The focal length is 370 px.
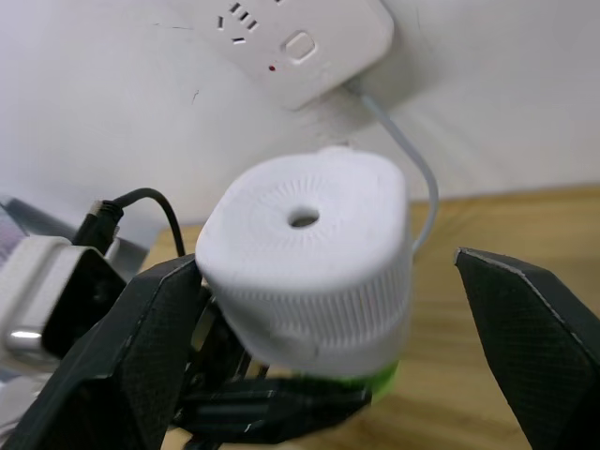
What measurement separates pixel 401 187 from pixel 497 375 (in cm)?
5.2

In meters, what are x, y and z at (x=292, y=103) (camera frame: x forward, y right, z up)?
(0.246, -0.005, 0.080)

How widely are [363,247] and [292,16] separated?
167 millimetres

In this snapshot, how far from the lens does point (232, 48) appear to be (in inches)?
8.84

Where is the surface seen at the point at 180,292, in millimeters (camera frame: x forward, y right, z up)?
(82, -27, -16)

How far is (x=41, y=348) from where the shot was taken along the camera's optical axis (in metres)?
0.115

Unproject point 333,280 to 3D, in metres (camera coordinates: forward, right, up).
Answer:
(0.080, 0.007, -0.013)

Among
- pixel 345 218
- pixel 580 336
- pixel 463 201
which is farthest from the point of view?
pixel 463 201

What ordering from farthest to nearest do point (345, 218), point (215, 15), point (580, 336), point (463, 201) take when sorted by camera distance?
point (463, 201), point (215, 15), point (345, 218), point (580, 336)

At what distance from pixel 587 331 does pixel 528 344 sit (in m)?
0.012

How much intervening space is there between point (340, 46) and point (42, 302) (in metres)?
0.190

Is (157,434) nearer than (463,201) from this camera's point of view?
Yes

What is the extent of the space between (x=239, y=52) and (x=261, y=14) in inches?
1.15

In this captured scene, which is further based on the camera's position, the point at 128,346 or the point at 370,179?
the point at 370,179

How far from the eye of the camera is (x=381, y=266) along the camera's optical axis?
8.5 centimetres

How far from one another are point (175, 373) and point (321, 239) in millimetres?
45

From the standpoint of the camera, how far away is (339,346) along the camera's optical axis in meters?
0.096

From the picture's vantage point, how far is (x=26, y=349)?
11.5 cm

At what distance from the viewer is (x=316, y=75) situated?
0.739 ft

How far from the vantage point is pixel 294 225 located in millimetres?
99

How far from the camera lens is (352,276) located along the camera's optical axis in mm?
81

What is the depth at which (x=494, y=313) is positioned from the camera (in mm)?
86

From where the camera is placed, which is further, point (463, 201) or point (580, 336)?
point (463, 201)
